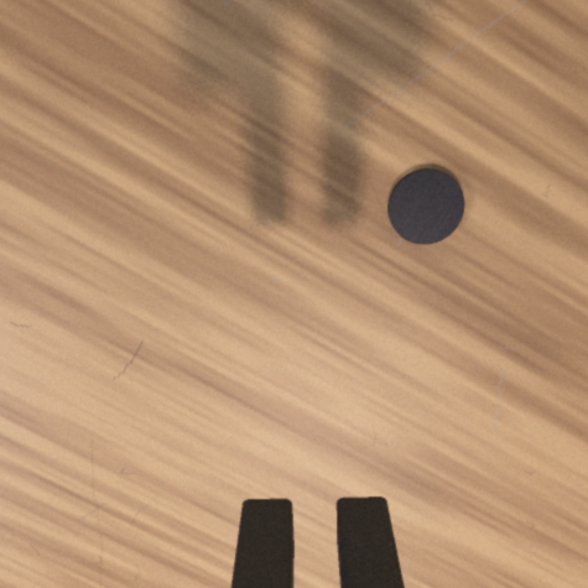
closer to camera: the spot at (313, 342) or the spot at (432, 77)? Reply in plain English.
Pretty sure it's the spot at (432, 77).
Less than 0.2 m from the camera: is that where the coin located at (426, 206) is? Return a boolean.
true
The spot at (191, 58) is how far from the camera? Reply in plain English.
Somewhere near 0.143 m.
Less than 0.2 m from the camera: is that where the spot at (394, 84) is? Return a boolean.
true
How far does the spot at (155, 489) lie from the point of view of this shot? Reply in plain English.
Somewhere near 0.182 m.
